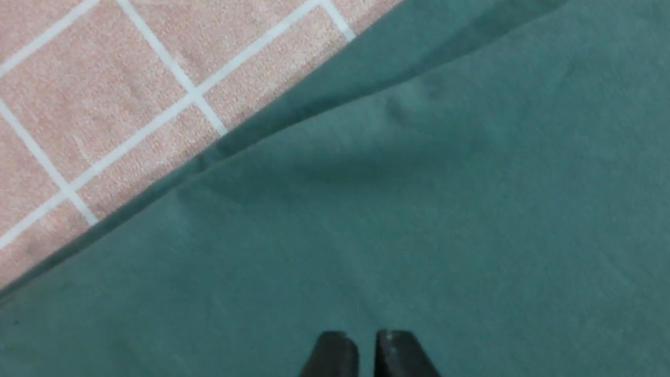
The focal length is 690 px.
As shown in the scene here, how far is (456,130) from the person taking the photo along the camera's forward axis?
0.194 meters

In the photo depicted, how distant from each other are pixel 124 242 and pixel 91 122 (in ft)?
0.121

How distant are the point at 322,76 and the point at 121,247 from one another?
0.245 ft

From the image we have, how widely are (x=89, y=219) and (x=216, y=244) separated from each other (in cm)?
4.0

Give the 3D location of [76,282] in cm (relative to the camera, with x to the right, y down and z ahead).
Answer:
(-7.3, 2.7, 19.7)

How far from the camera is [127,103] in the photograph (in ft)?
0.670

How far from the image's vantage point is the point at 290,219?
0.645 ft

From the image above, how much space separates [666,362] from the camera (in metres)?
0.197

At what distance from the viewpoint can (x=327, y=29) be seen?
0.200m

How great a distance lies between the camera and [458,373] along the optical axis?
0.657ft

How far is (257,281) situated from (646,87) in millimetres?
123

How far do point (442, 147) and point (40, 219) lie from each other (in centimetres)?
11.9

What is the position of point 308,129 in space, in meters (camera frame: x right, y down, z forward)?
(-0.008, -0.017, 0.195)

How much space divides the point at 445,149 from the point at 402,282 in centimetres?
4.0

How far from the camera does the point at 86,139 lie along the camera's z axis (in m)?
0.205

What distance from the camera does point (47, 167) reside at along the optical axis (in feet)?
0.674

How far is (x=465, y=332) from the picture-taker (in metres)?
0.200

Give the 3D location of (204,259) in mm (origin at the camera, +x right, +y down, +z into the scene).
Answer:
(-37, 20, 197)
